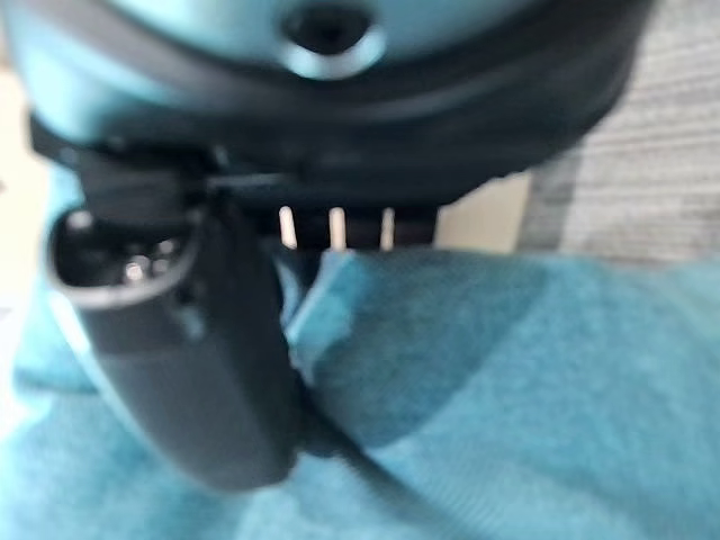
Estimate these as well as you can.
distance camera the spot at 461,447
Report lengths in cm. 9.7cm
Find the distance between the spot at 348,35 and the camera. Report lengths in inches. 1.8in
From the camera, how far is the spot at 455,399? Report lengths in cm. 9.9cm
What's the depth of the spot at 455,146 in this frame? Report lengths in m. 0.061m
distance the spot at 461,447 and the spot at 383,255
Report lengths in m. 0.060m
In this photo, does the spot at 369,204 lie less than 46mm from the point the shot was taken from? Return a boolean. false
